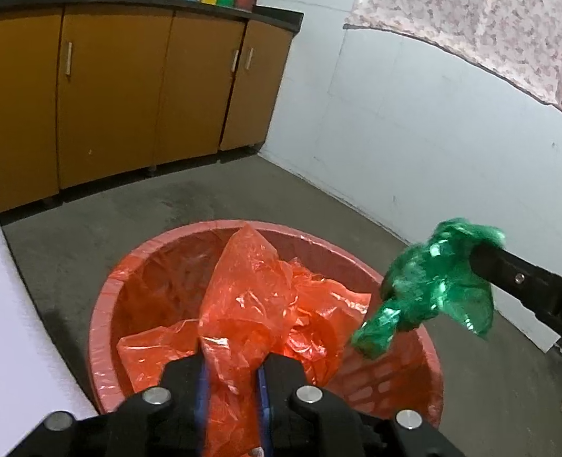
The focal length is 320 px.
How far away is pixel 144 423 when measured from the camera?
0.06 m

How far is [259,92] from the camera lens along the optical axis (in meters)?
1.49

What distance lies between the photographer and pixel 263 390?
7.9 cm

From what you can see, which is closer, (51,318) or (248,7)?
(51,318)

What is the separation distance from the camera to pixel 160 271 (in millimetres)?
256

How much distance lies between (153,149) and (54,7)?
27.65 inches

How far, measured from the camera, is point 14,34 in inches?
20.94

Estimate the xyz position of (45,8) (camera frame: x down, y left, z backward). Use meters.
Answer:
(-0.642, 0.617, -0.560)

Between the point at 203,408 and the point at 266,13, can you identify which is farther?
the point at 266,13

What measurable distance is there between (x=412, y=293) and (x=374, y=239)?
1287 mm

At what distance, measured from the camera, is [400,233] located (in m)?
1.47

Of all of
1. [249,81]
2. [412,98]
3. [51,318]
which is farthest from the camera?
[249,81]

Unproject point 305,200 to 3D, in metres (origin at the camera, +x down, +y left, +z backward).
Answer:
(-0.133, -0.114, -1.509)

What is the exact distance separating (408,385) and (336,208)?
131.9 cm

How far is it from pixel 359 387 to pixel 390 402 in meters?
0.05

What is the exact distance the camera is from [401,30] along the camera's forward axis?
1170 mm

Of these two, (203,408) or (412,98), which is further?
(412,98)

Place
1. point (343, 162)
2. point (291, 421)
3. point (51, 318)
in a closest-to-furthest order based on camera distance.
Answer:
1. point (291, 421)
2. point (51, 318)
3. point (343, 162)

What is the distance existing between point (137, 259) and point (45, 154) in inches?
35.77

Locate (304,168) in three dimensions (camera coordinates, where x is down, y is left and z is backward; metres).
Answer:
(-0.313, -0.127, -1.672)

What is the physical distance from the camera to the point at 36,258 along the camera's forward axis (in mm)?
750

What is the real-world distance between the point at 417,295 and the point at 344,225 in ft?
4.18

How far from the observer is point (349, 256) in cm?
32.6
